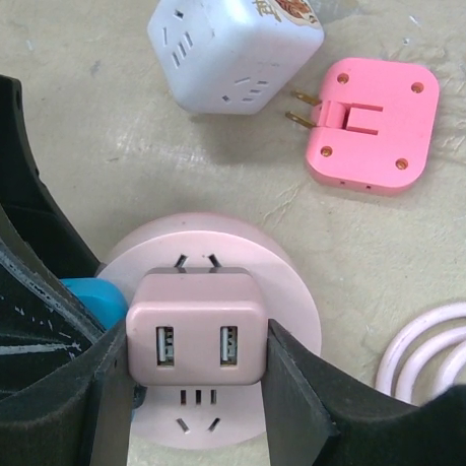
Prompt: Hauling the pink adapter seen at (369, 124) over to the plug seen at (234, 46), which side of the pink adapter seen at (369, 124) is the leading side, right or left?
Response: Left

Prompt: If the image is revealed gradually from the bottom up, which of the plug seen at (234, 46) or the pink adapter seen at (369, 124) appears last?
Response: The plug

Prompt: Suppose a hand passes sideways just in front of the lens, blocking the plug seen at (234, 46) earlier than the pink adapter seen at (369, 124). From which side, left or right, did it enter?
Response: Left

